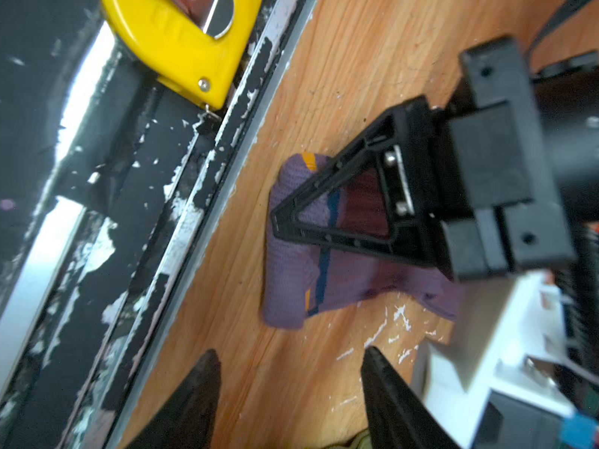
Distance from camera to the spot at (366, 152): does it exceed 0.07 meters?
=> Yes
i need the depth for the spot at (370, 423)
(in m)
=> About 0.089 meters from the camera.
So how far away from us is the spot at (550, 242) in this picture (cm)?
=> It's roughly 7.0 centimeters from the lens.
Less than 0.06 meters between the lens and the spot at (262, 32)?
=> No
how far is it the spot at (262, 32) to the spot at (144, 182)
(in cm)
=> Approximately 9.4 centimeters.
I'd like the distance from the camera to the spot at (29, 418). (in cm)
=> Its depth is about 11.8 centimeters.
